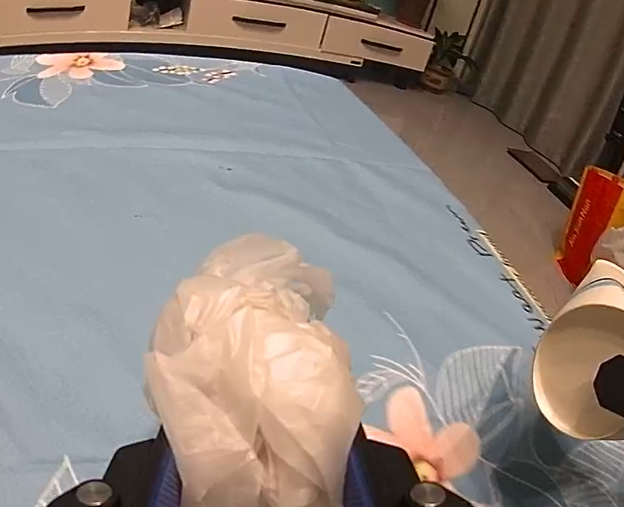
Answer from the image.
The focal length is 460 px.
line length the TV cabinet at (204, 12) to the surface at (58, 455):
185 cm.
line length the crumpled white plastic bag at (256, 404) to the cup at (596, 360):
12 cm.
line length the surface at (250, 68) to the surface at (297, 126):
17 cm.
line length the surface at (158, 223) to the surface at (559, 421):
24 cm.
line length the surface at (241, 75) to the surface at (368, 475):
52 cm.
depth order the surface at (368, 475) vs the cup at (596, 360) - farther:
The cup at (596, 360).
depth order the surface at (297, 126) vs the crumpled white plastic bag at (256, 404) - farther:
The surface at (297, 126).
